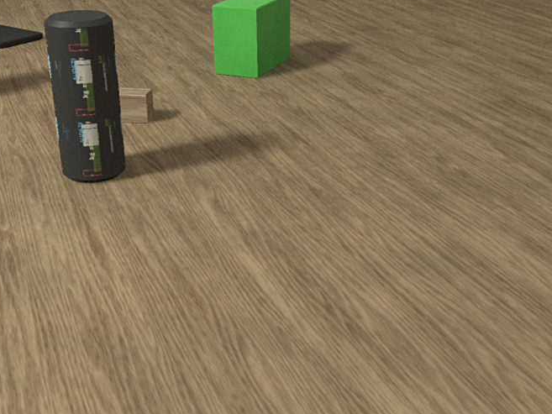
extra depth of the block located at (251, 34) over the can located at (86, 94):
302 mm
the surface at (53, 35) observed depth:
664 mm
the surface at (24, 201)-to-surface at (207, 19) depth gap:
625 mm
distance from camera to the surface at (92, 93):
680 mm
